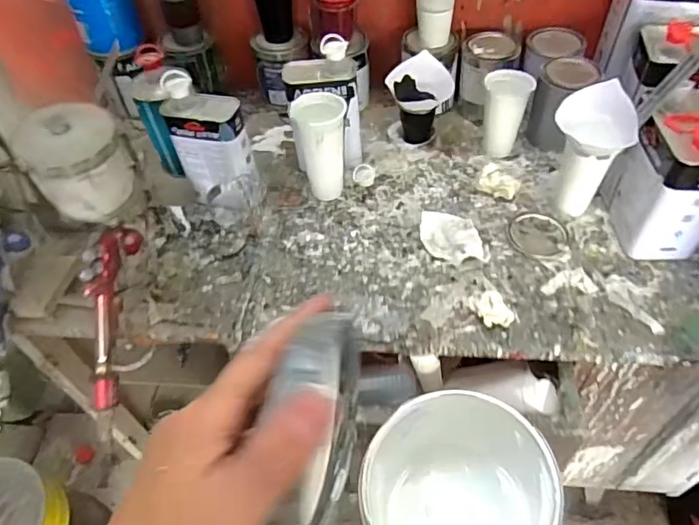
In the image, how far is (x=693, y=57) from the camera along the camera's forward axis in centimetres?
66.9

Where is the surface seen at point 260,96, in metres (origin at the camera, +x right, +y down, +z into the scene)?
(-0.180, -0.340, 1.124)

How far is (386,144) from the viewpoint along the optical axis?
3.254ft

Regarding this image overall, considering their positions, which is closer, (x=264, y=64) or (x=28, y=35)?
(x=264, y=64)

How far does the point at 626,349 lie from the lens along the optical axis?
69.8 centimetres

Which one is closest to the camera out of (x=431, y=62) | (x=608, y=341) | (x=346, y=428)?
(x=346, y=428)

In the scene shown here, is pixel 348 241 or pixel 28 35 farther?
pixel 28 35

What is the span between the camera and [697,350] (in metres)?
0.689

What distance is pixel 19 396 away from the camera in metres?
1.493

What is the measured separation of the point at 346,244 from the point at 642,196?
1.428 feet

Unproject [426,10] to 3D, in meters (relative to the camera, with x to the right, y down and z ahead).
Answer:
(0.128, -0.414, 0.882)

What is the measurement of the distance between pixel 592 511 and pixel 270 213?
1057 millimetres

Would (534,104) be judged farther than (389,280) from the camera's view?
Yes

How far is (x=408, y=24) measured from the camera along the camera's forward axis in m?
0.997

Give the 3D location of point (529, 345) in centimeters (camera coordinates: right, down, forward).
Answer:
(24.5, 11.2, 71.7)

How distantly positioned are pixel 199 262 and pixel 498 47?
24.33 inches

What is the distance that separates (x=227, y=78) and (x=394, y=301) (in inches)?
23.53

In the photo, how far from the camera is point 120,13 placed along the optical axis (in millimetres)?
962

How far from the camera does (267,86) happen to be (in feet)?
3.383

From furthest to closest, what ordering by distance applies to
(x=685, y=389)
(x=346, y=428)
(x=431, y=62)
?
(x=431, y=62)
(x=685, y=389)
(x=346, y=428)

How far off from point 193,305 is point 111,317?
11.3 centimetres

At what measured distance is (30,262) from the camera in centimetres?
84.8

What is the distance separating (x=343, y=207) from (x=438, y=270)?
20.5 centimetres
